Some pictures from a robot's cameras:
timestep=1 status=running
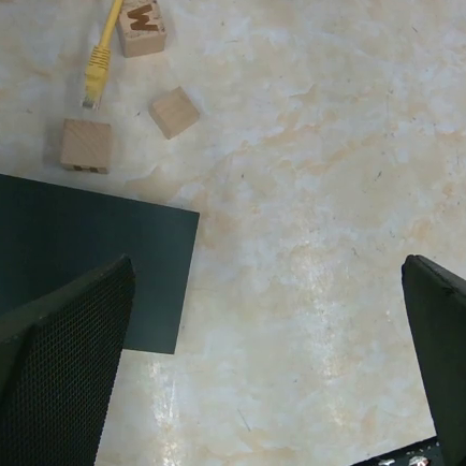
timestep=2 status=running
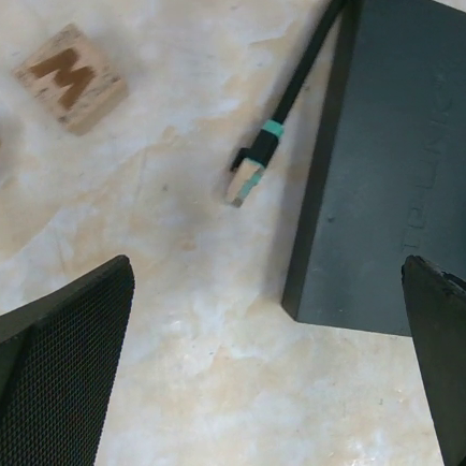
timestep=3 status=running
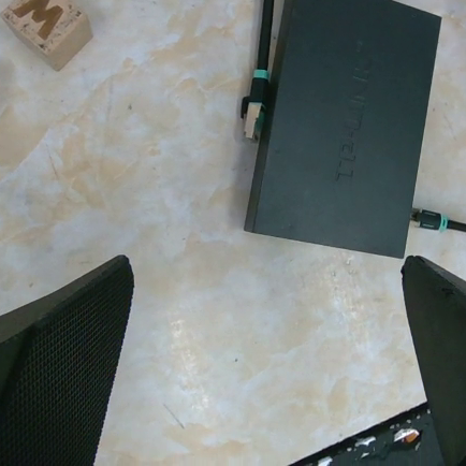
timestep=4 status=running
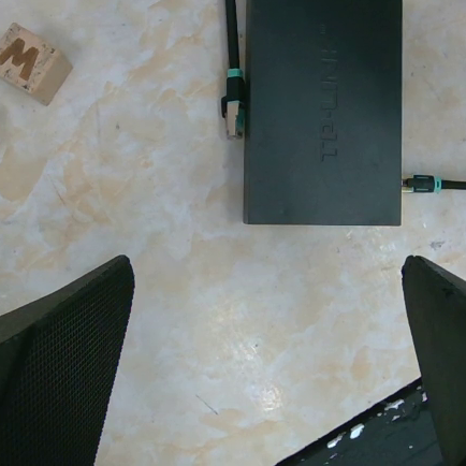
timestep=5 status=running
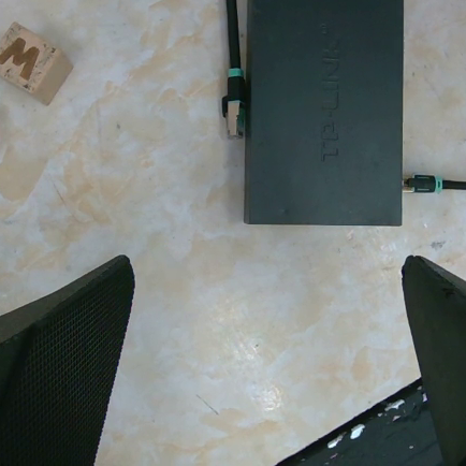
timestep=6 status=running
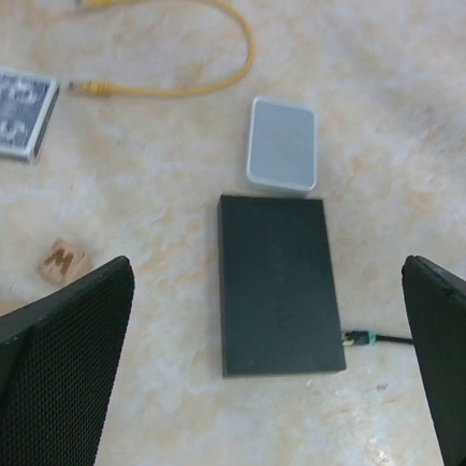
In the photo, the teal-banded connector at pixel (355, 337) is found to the right of the gripper.
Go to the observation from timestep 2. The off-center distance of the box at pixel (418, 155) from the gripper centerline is three inches to the right.
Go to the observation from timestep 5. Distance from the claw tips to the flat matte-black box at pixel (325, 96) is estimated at seven inches.
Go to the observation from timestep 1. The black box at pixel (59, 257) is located eight inches from the end effector's fingertips.
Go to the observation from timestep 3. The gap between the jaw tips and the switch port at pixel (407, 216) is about seven inches.
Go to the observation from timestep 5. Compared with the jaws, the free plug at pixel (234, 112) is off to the left.
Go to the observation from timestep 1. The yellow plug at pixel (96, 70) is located nine inches from the end effector's fingertips.
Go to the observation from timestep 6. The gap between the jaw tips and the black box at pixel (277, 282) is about ten inches.
